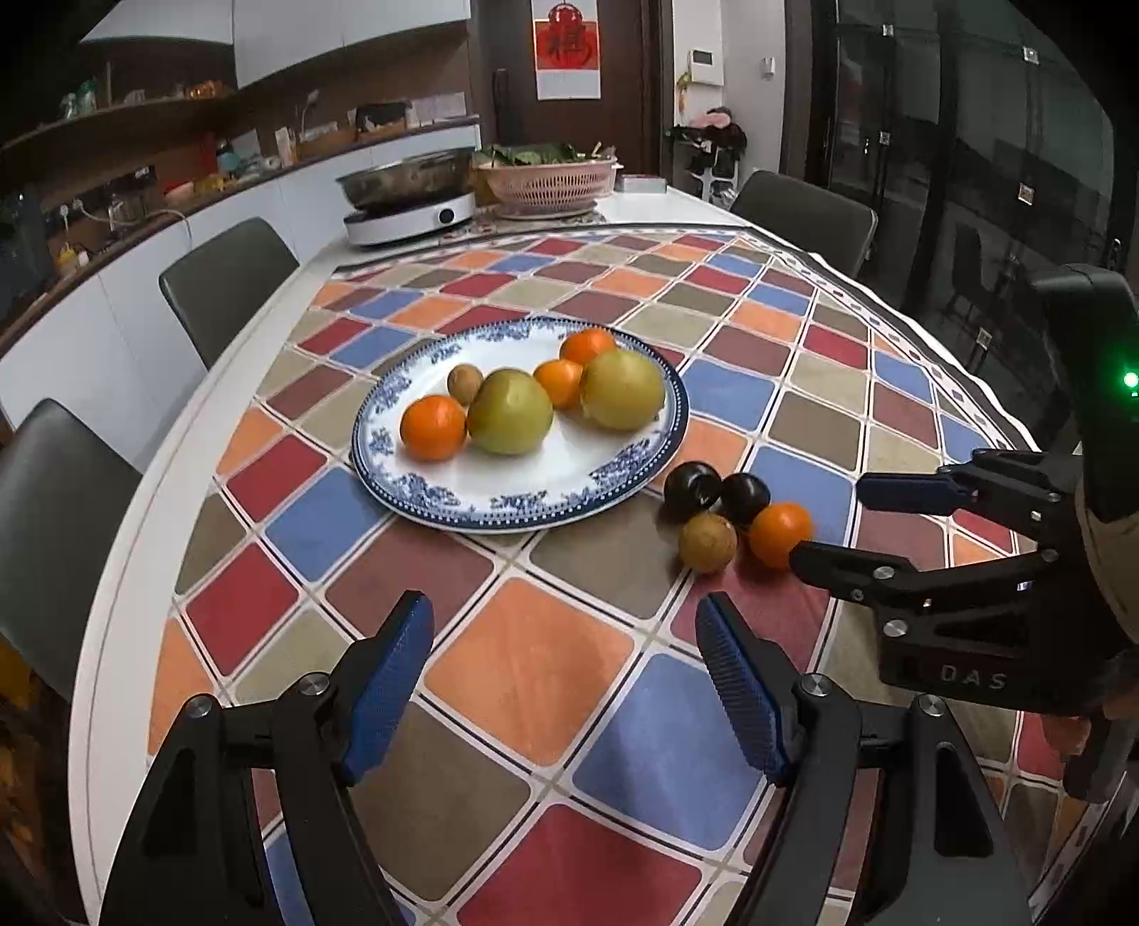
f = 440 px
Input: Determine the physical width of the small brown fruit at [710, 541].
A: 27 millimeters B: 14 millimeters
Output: A
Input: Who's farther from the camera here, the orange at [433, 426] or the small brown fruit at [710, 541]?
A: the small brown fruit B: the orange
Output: B
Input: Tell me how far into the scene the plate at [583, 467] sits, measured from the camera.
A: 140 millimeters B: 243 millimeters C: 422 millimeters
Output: B
